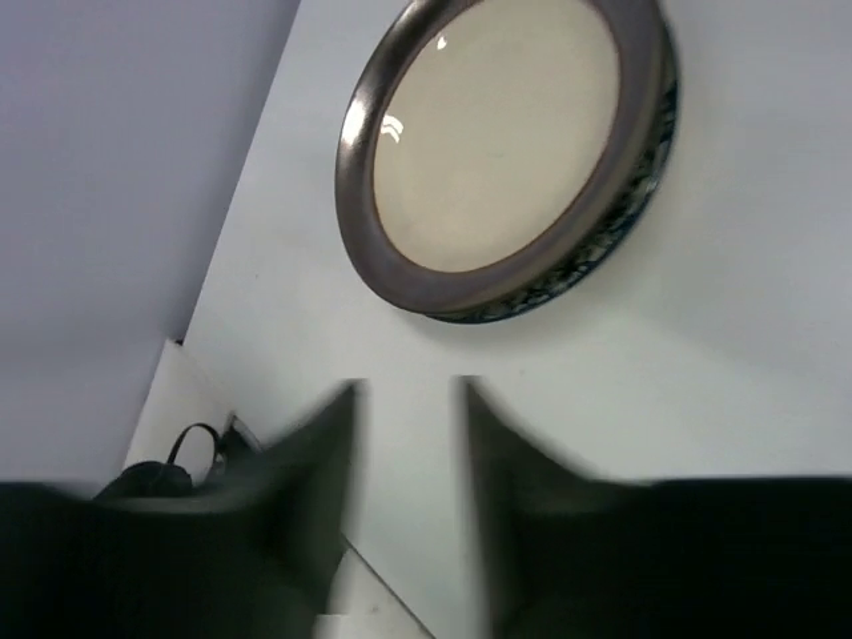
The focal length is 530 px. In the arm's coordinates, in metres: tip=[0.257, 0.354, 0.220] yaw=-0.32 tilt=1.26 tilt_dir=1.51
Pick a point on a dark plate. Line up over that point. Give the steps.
Dark plate: pixel (418, 289)
Going straight down, the gripper lands at: (636, 431)
Error right in the image ≈ -0.101 m
Error up in the image ≈ 0.090 m
Image right, in the arm's axes = (cos(yaw), sin(yaw)) = (cos(-0.32), sin(-0.32)) = (0.949, -0.315)
Image up, in the arm's axes = (-sin(yaw), cos(yaw)) = (0.315, 0.949)
Move = error right × image right + error up × image up = -0.101 × (0.949, -0.315) + 0.090 × (0.315, 0.949) = (-0.067, 0.117) m
Target = tip + move = (0.257, 0.354) + (-0.067, 0.117) = (0.190, 0.471) m
Distance to move = √((-0.067)² + 0.117²) = 0.135 m
Already lined up (within 0.02 m)? 0.135 ≥ 0.02, so no
